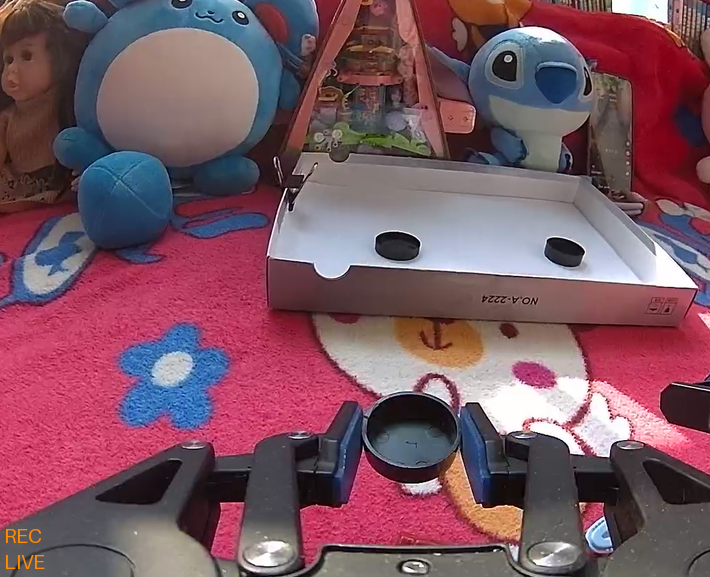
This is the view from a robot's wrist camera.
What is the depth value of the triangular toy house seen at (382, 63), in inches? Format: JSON {"value_in": 17.3}
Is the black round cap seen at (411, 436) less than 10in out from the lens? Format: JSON {"value": true}
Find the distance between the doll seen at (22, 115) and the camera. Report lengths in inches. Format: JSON {"value_in": 14.9}
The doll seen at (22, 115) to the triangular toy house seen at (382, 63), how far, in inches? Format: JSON {"value_in": 14.6}
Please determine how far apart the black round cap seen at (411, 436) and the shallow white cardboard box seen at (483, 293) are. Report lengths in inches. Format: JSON {"value_in": 5.9}
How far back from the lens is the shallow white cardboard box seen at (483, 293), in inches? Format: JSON {"value_in": 11.2}
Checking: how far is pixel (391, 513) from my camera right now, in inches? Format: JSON {"value_in": 7.2}
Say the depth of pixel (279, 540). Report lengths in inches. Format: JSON {"value_in": 2.5}
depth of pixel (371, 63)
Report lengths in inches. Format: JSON {"value_in": 17.4}
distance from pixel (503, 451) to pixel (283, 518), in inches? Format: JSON {"value_in": 2.3}
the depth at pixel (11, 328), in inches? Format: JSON {"value_in": 10.1}
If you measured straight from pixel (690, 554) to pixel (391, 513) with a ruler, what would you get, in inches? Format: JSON {"value_in": 5.9}
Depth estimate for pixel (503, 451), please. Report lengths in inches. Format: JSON {"value_in": 4.1}
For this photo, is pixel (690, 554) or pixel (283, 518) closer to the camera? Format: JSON {"value": "pixel (690, 554)"}
